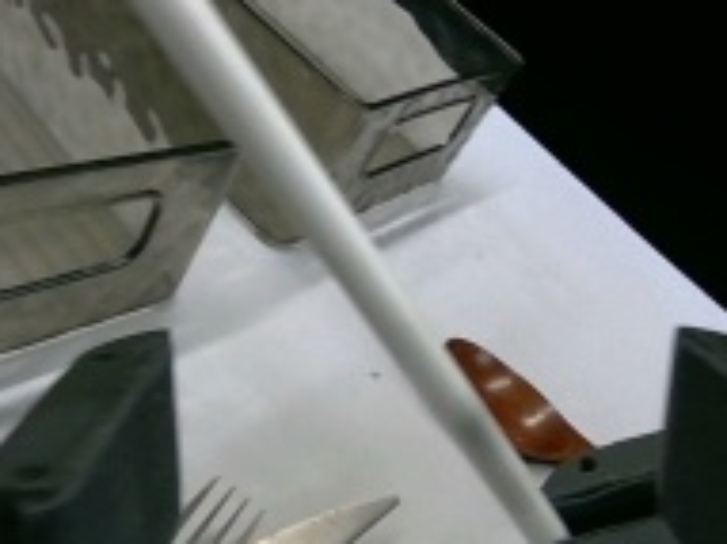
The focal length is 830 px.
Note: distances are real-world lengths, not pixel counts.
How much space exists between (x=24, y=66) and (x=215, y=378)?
0.150 metres

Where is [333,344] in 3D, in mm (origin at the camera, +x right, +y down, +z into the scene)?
(-12, 29, 323)

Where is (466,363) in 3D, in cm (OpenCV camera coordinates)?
(4.0, 3.6, 32.5)

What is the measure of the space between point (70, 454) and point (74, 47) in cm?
26.6

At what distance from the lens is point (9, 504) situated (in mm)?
64

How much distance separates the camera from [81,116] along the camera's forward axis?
312 millimetres

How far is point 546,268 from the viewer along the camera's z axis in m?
0.443

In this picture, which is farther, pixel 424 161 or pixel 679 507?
pixel 424 161

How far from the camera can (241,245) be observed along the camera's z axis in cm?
33.9

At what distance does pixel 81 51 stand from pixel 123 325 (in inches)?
4.04

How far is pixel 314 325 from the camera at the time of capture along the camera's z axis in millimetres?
327

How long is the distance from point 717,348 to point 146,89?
0.772 feet

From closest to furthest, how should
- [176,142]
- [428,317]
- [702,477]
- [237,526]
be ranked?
1. [702,477]
2. [237,526]
3. [176,142]
4. [428,317]

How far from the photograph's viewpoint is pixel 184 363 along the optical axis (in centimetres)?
28.2

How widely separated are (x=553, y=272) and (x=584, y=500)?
313 millimetres

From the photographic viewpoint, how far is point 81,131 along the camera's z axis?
314 millimetres

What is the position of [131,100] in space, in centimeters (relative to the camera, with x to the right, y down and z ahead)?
(-8.1, -5.9, 29.2)

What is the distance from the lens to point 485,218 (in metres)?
0.449

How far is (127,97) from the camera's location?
29.2 cm

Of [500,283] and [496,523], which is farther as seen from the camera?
[500,283]

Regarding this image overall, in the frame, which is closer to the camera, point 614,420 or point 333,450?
point 333,450

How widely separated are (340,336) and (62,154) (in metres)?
0.129

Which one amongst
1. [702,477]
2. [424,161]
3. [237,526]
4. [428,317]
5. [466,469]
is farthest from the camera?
[424,161]
